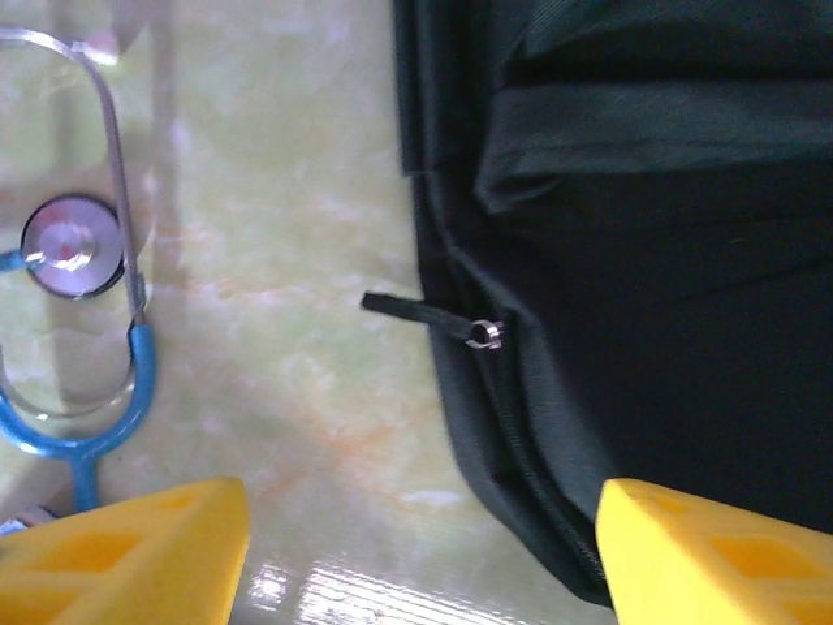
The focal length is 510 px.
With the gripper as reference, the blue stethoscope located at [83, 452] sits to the left.
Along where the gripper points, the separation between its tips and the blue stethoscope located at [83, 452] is 9.1 cm.
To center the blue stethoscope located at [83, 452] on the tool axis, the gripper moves 14.8 cm left and 8.9 cm down.
